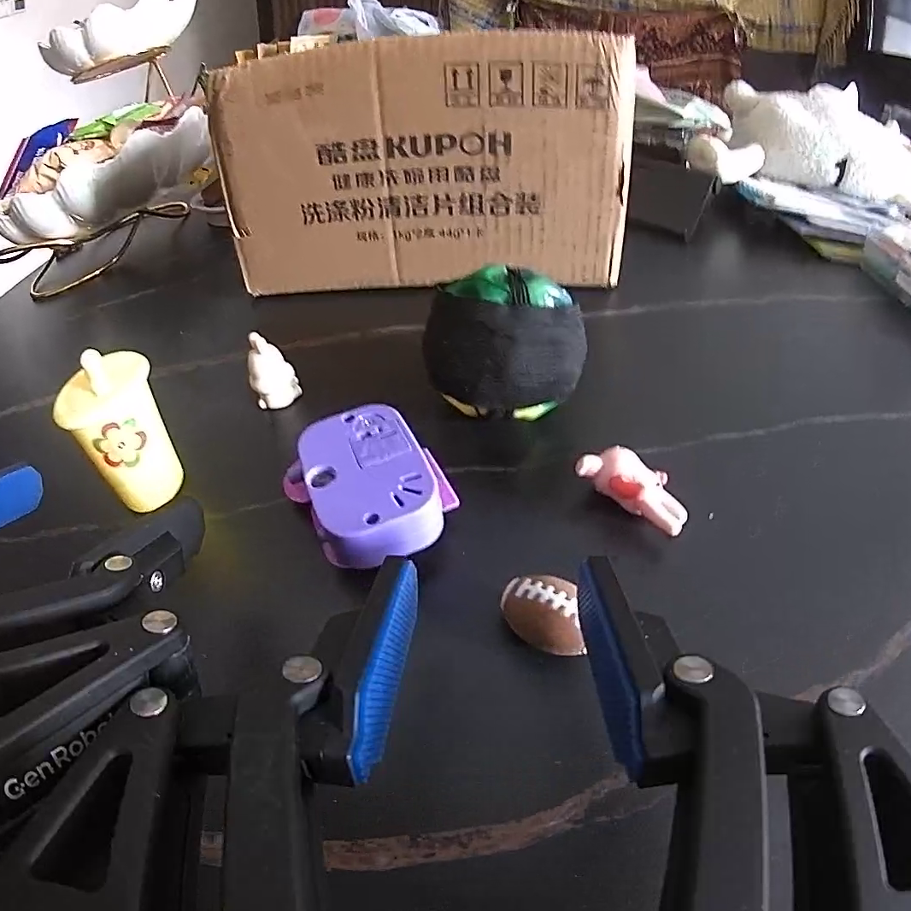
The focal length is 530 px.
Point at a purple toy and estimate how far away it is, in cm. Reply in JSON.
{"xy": [378, 490], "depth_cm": 15.3}
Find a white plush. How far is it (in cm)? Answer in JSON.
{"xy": [819, 139], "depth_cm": 37.7}
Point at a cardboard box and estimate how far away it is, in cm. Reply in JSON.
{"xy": [382, 162], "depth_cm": 25.0}
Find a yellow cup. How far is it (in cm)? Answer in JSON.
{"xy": [107, 406], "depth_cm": 14.5}
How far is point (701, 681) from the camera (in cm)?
7.2
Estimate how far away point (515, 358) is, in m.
0.175
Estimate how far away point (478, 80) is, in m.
0.219
